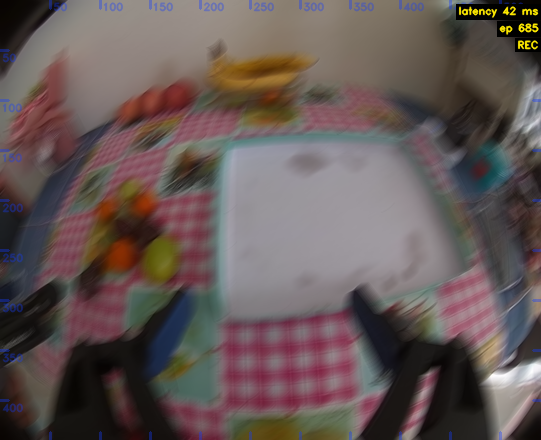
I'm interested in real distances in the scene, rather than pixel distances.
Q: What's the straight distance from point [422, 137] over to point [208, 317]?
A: 0.475 metres.
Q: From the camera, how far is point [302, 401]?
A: 0.135 metres.
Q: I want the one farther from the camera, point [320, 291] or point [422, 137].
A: Point [422, 137].
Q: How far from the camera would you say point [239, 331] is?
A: 0.174 metres.
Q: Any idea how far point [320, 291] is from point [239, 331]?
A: 0.084 metres.
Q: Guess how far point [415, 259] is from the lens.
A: 0.194 metres.
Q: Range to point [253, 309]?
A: 0.183 metres.
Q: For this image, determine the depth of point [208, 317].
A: 0.181 metres.
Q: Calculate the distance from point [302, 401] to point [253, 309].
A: 0.099 metres.
